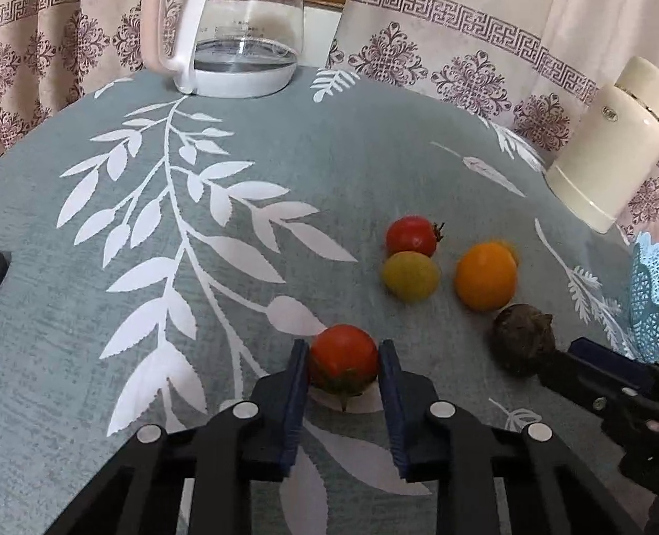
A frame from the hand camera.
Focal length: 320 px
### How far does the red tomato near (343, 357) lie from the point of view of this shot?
11.1 cm

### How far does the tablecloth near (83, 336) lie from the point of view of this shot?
10.8 cm

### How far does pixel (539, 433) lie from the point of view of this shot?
6.1 cm

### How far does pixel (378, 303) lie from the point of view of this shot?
15.9 cm

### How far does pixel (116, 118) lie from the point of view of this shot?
21.6 cm

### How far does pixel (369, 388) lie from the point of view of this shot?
12.8 cm

